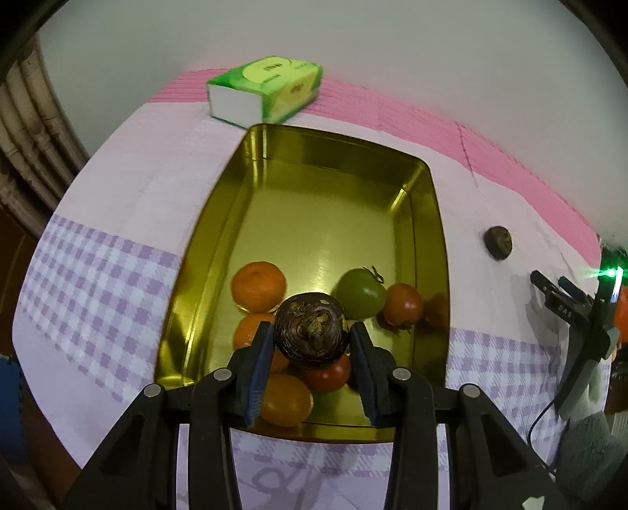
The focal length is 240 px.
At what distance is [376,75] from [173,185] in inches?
14.88

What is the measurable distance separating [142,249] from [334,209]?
0.601 feet

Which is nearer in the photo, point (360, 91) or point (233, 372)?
point (233, 372)

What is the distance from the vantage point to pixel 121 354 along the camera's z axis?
0.472 ft

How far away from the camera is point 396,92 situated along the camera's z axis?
33.8cm

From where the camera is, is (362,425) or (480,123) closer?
(362,425)

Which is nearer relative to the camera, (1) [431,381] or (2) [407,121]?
(1) [431,381]

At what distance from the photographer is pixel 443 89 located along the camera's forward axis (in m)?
0.299

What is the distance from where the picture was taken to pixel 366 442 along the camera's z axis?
10.7cm

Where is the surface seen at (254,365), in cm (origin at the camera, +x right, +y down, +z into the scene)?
(-2.1, 3.6, 8.2)

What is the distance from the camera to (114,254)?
176mm

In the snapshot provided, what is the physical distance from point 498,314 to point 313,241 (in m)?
0.214

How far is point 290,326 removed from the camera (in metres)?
0.113

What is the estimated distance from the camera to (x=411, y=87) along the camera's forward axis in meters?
0.320

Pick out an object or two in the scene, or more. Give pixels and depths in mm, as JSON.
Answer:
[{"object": "green tomato", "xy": [361, 294], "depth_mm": 160}, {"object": "green tissue pack", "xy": [264, 93], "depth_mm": 206}, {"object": "gold tin tray", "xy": [333, 219], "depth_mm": 217}, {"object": "dark brown round fruit", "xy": [309, 330], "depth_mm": 108}]

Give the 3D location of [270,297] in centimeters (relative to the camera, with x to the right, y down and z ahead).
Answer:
(-2.7, 1.9, 15.5)

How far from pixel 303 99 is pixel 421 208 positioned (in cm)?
21.8

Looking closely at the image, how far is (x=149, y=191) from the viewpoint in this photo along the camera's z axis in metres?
0.207
